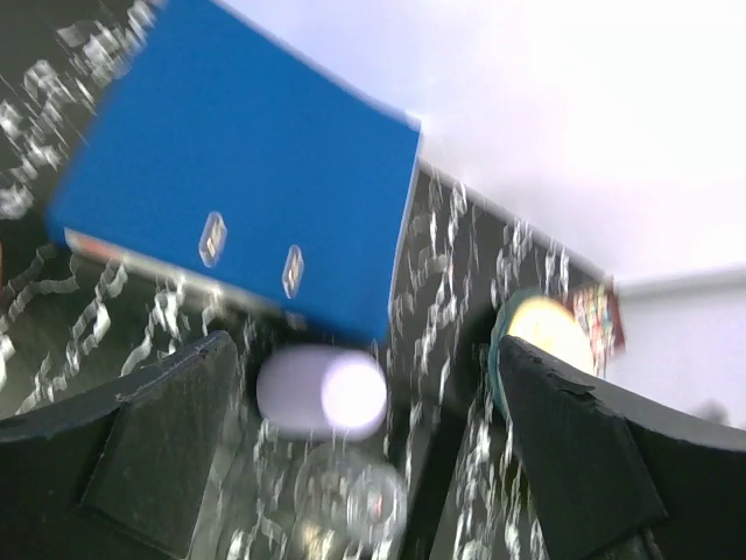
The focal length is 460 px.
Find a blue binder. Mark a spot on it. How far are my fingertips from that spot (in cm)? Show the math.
Where the fingertips would meet: pixel (368, 343), depth ≈ 14.9 cm
Blue binder: pixel (231, 172), depth ≈ 42.2 cm
Ahead = object depth - fingertip depth = 42.2 - 14.9 = 27.3 cm
Right of the fingertips ≈ -13.1 cm
Down from the fingertips ≈ -12.4 cm
Total distance = sqrt(ahead^2 + right^2 + down^2) = sqrt(27.3^2 + (-13.1)^2 + (-12.4)^2) = 32.7 cm
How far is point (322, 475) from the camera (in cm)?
44.5
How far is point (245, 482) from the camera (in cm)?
45.5
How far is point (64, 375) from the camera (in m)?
0.390
